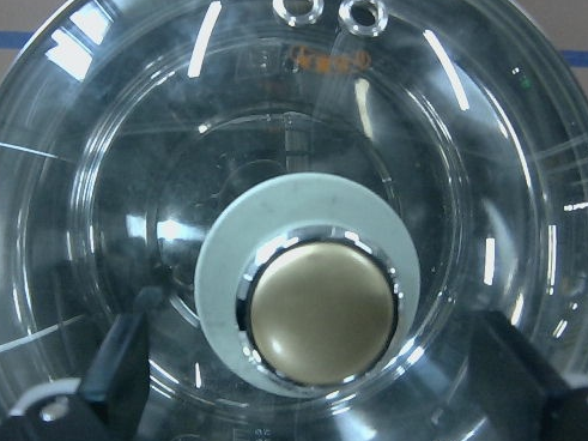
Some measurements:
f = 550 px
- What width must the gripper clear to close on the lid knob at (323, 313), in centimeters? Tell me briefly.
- In reality, the lid knob at (323, 313) is 3.4 cm wide.
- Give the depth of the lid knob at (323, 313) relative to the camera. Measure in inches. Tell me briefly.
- The z-distance from the camera to the lid knob at (323, 313) is 4.9 in.
